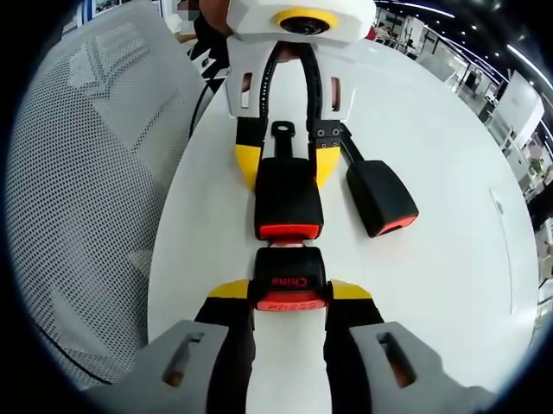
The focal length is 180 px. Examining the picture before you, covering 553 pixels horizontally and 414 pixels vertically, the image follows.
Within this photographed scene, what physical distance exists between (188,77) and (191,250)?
25.3 cm

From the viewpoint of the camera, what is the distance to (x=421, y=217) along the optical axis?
16.4cm

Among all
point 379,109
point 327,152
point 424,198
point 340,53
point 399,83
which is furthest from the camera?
point 399,83

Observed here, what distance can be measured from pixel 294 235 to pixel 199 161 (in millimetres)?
136

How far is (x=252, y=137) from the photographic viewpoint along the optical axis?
0.417ft

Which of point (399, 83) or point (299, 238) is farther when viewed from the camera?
point (399, 83)

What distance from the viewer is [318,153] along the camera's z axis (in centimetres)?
13.9

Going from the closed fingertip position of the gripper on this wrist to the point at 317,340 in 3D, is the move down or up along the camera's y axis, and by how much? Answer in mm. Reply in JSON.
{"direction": "down", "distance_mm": 40}

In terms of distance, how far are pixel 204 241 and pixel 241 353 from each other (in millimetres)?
106

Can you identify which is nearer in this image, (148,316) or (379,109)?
(148,316)

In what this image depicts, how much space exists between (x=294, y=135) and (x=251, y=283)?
16.7cm

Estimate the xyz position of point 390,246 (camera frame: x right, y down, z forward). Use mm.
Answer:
(100, 38, 148)

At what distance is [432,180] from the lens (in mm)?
193

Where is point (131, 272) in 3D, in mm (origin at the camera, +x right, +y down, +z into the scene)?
(-146, 65, 123)

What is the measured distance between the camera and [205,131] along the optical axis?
211mm

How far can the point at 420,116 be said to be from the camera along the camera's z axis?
28.0 cm

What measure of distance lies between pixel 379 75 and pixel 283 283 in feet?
1.883

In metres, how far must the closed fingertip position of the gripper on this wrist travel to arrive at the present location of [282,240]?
0.038

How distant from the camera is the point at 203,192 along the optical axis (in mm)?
167

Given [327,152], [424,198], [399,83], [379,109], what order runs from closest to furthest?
[327,152]
[424,198]
[379,109]
[399,83]

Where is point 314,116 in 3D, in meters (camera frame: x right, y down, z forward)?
(0.023, -0.066, 0.122)

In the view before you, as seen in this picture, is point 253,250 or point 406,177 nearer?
point 253,250

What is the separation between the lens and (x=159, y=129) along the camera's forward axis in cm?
17.1

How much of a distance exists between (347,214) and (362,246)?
0.107 ft

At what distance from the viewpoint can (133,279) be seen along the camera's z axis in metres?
0.123

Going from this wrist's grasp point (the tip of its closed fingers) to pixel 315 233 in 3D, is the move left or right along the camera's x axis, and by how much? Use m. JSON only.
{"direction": "right", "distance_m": 0.020}

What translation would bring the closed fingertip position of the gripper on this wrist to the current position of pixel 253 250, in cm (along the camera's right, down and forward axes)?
(-2.8, -2.6, 1.8)
